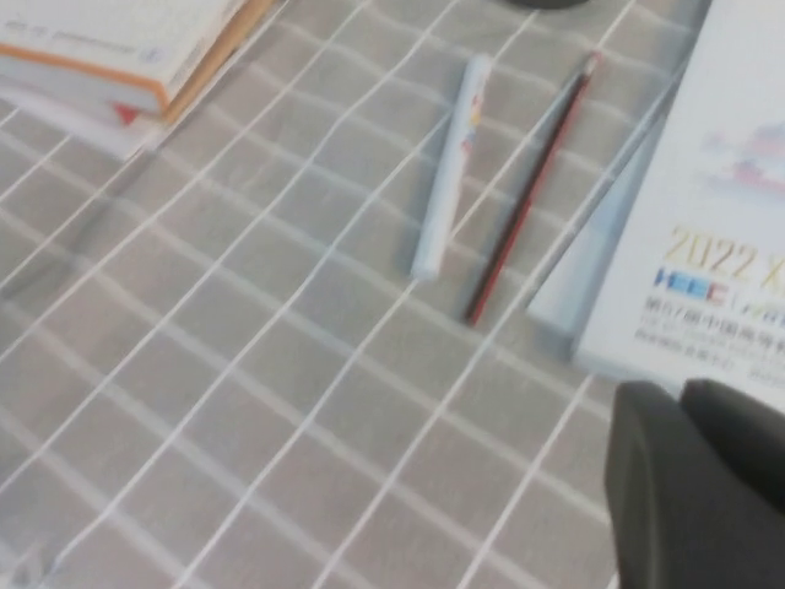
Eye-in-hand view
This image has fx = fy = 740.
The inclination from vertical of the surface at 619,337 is 88°.
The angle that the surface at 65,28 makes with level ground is 1°.
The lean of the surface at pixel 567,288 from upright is 89°.
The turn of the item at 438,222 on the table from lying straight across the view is 76°.
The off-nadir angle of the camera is 31°.
